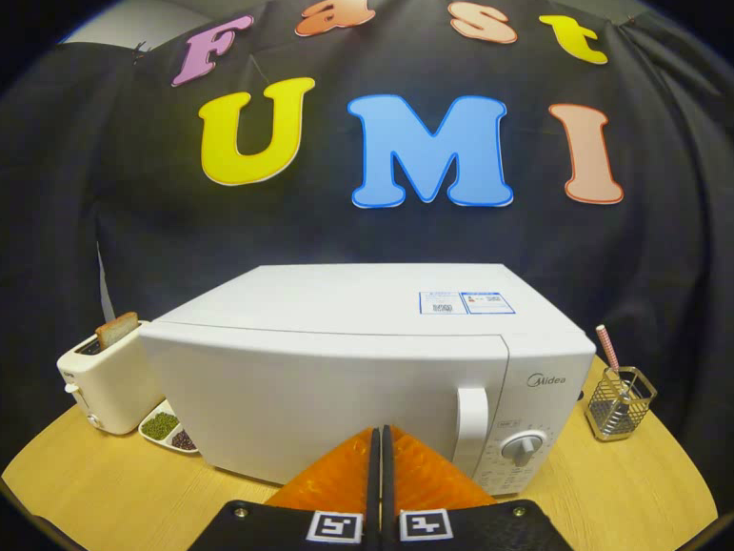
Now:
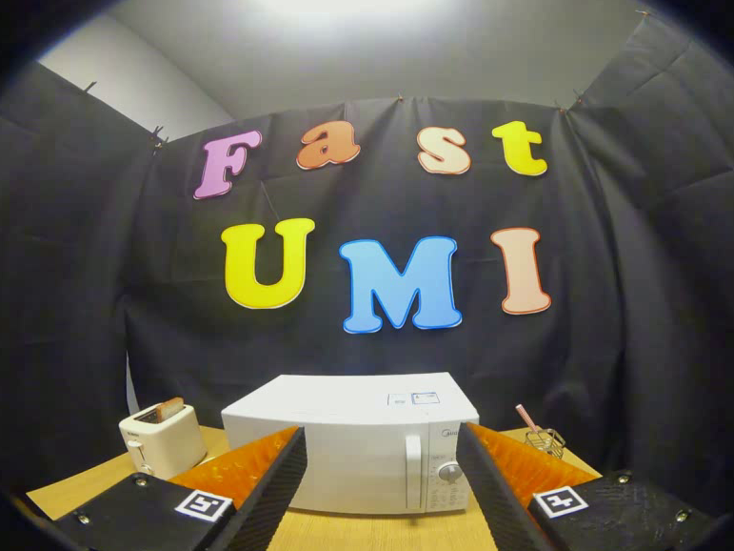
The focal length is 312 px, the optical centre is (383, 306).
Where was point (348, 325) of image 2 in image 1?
[359, 197]
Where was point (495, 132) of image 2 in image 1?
[543, 19]
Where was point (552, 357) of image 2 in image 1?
[619, 266]
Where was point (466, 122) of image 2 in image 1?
[508, 6]
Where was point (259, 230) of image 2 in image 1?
[244, 97]
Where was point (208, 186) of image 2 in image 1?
[189, 71]
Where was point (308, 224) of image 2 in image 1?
[307, 83]
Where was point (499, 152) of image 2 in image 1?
[550, 34]
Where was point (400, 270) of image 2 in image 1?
[431, 129]
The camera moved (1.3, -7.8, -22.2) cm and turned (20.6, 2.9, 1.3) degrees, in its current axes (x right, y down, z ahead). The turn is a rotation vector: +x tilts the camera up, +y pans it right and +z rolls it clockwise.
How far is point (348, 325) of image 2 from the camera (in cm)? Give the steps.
Match in image 1: (359, 197)
Lens distortion: too large to triangulate
Estimated depth ~ 87.2 cm
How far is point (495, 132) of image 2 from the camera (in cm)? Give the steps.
Match in image 1: (543, 19)
Lens distortion: too large to triangulate
Estimated depth ~ 91.8 cm
